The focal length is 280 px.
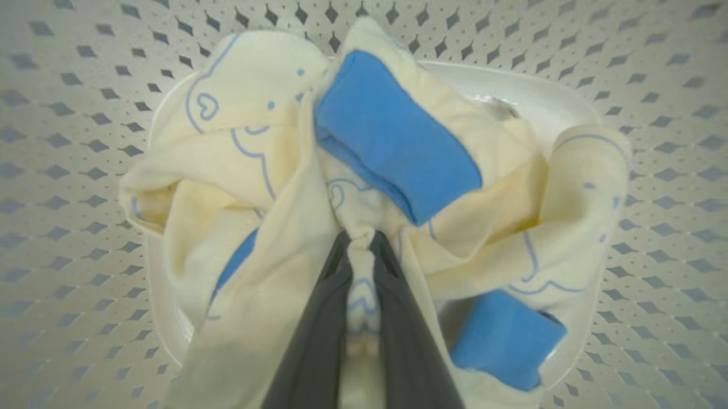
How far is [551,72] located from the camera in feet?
0.39

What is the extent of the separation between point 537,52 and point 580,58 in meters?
0.02

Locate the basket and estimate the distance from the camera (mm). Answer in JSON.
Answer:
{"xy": [68, 114], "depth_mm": 113}

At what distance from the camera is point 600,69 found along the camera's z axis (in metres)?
0.11

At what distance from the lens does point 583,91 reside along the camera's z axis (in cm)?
11.8

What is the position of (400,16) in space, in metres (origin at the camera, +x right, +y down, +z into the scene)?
(0.014, -0.070, 0.106)

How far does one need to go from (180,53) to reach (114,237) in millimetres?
100

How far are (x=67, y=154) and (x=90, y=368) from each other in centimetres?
10.2

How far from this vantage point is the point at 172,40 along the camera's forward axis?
0.369 ft

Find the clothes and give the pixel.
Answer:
(267, 187)

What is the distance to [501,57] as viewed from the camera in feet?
0.39

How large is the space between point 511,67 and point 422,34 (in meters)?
0.04

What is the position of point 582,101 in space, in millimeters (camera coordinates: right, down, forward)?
(99, -43, 123)

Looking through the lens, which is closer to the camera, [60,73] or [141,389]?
[60,73]

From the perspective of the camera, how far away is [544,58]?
113 mm

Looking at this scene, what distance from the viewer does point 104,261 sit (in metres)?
0.14

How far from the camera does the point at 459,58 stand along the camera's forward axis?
12.4cm
